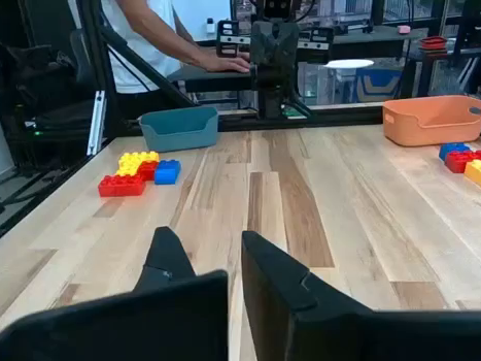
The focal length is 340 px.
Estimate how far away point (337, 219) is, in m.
0.400
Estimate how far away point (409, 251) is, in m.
0.337
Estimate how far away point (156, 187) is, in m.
0.525
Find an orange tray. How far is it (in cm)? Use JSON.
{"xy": [410, 129], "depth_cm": 55.9}
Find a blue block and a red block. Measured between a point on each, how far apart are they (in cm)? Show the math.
Blue block: at (168, 170), depth ~ 52.4 cm
Red block: at (117, 186), depth ~ 49.8 cm
Offset in the image plane ~ 7.6 cm
Depth offset = 52.4 - 49.8 = 2.6 cm
Straight-line distance = sqrt(offset in the image plane**2 + depth offset**2) = sqrt(7.6**2 + 2.6**2) = 8.0 cm
